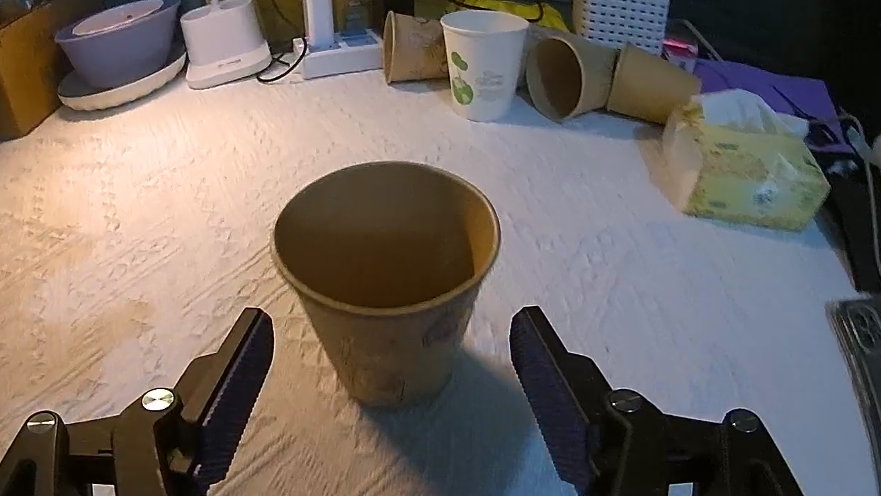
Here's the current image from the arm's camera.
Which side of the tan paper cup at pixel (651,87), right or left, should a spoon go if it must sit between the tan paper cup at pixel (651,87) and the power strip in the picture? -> Left.
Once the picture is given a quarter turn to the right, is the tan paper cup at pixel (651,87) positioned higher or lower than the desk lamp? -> Lower.
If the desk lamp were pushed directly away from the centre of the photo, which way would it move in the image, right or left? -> Left.
